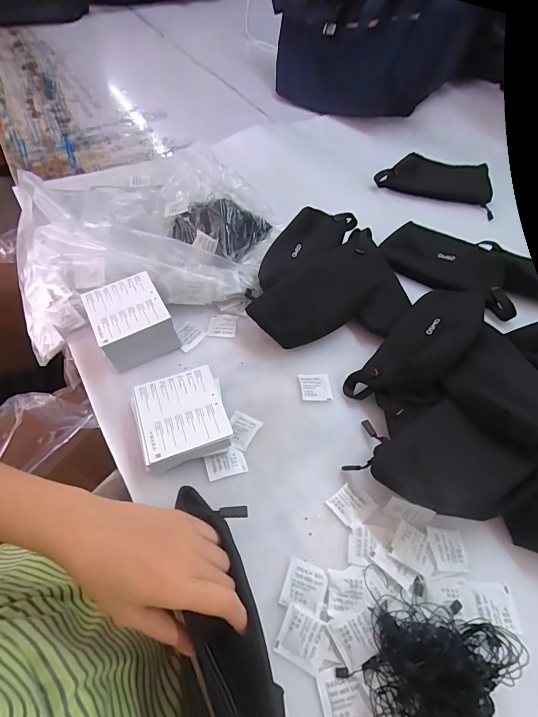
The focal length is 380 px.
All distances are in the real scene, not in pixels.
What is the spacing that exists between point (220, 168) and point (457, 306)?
0.481 m

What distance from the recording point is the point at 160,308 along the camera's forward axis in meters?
0.485

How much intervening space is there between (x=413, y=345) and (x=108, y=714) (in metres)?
0.437

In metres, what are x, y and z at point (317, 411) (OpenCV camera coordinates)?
(0.059, 0.065, 0.465)

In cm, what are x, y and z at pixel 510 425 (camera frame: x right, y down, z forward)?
(23.3, 6.4, 36.7)

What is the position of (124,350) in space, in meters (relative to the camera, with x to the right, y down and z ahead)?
(-0.181, -0.011, 0.477)

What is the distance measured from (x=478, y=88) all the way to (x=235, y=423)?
3.233 ft

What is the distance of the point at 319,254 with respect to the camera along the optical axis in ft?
1.811

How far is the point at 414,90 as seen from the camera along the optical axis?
2.872 ft

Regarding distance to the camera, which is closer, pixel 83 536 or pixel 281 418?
pixel 83 536

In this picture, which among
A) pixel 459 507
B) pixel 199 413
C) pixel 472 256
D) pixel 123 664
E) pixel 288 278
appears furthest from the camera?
pixel 472 256

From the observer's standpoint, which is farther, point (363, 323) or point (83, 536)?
point (363, 323)

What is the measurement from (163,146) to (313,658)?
37.73 inches

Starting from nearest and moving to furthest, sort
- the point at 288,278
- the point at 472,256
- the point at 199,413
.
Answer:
1. the point at 199,413
2. the point at 288,278
3. the point at 472,256

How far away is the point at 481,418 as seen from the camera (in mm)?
381

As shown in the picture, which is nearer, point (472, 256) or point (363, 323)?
point (363, 323)

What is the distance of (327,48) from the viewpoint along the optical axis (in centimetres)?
99.9

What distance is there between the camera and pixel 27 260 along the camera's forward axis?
527mm

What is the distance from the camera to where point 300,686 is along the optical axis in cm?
31.7

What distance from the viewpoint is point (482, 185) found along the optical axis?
2.321 ft

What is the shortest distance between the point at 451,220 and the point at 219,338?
522 millimetres

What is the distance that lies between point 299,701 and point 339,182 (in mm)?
1044

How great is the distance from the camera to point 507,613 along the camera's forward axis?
347mm
